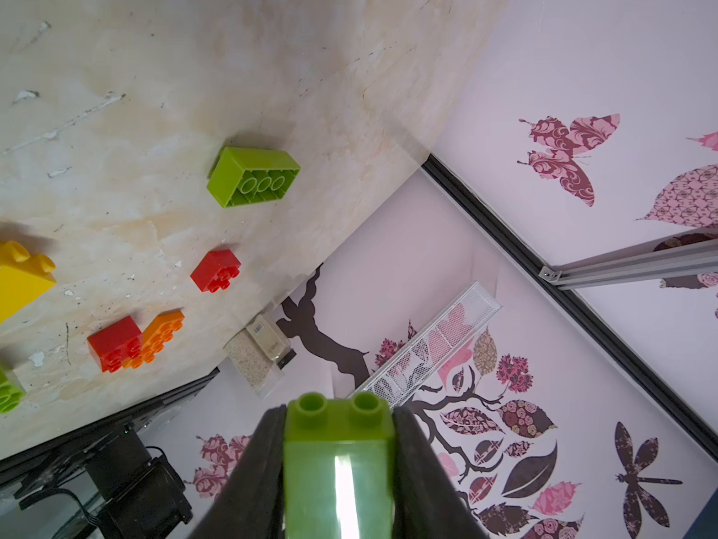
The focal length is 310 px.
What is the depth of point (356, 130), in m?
0.32
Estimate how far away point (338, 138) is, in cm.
30.6
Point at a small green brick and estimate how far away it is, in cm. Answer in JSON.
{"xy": [337, 432], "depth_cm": 8.2}
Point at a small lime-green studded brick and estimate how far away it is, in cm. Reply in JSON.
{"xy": [252, 177], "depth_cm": 20.3}
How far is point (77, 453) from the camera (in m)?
0.37
